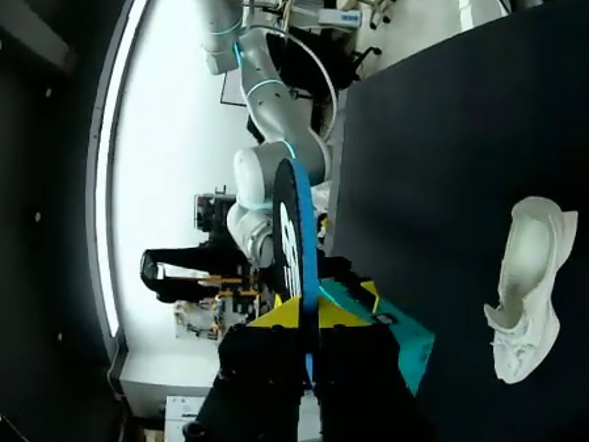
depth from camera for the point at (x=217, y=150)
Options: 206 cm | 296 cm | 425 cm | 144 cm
296 cm
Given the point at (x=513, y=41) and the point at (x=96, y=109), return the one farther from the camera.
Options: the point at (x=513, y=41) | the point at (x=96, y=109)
the point at (x=96, y=109)
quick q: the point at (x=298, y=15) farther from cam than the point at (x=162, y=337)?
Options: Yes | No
No
